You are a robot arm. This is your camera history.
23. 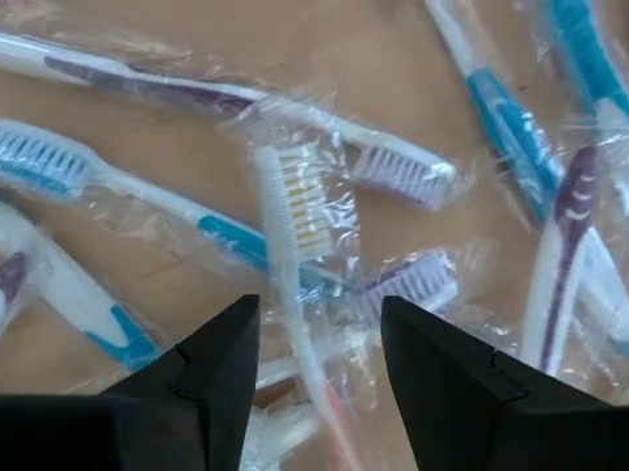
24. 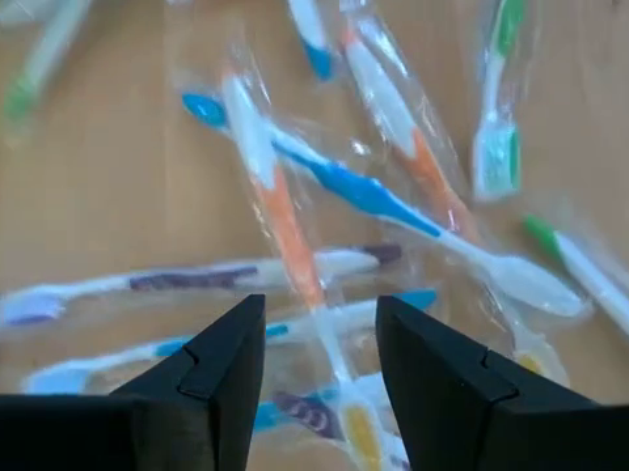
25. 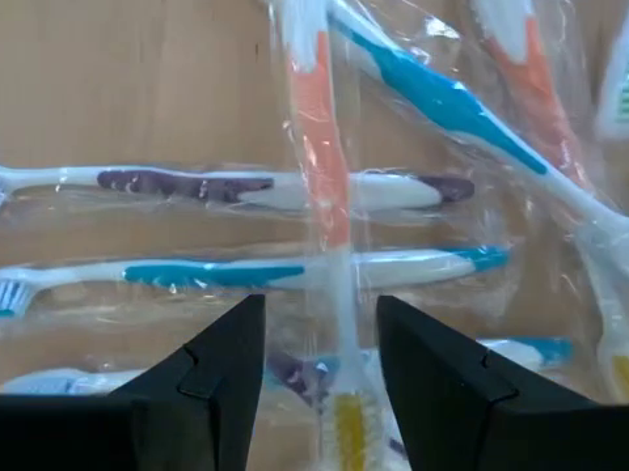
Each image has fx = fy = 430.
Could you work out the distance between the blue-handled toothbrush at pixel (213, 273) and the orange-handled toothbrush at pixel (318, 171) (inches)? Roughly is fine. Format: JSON {"answer_in": 2}
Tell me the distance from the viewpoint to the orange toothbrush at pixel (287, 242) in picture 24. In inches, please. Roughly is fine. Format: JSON {"answer_in": 7}
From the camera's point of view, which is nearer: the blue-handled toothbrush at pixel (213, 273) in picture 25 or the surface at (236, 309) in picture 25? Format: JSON {"answer": "surface at (236, 309) in picture 25"}
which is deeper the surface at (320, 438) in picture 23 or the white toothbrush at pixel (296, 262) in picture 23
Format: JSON {"answer": "surface at (320, 438) in picture 23"}
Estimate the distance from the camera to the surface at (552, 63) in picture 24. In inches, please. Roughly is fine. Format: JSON {"answer_in": 7}
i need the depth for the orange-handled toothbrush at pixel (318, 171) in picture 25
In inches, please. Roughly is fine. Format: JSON {"answer_in": 5}
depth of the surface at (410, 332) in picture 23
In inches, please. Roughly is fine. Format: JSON {"answer_in": 3}
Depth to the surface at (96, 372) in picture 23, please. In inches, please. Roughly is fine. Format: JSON {"answer_in": 5}
